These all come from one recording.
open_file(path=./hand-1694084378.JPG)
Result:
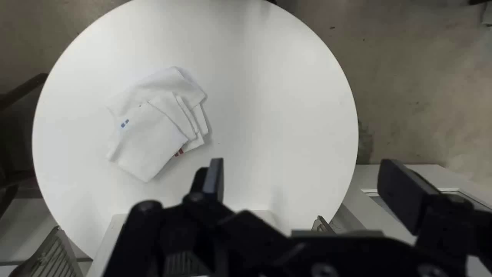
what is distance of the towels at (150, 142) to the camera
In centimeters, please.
70.6

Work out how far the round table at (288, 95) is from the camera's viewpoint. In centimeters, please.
76.2

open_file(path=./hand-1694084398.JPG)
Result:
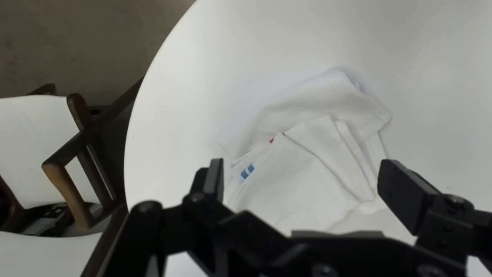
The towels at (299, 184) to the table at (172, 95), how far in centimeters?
23.0

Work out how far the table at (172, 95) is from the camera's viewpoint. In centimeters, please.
43.0

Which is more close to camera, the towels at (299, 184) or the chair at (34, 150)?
towels

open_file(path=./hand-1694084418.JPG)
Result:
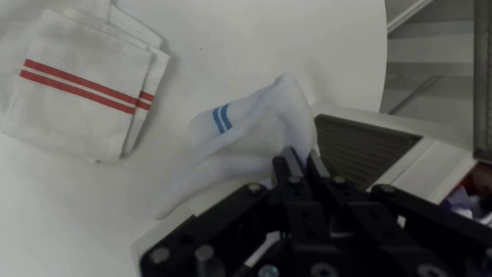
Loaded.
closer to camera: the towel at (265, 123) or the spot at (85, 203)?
towel at (265, 123)

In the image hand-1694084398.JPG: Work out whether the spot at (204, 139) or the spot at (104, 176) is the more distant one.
spot at (104, 176)

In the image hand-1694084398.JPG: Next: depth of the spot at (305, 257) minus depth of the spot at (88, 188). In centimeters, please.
-75.7

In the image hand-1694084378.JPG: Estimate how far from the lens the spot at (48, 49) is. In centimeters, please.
122.9

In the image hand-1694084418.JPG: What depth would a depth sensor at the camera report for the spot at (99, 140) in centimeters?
38.5

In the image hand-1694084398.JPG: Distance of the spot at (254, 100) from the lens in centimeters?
41.2

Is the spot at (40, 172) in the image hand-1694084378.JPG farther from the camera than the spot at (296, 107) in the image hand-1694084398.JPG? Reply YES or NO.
YES

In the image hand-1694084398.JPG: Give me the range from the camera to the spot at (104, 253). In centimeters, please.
83.6

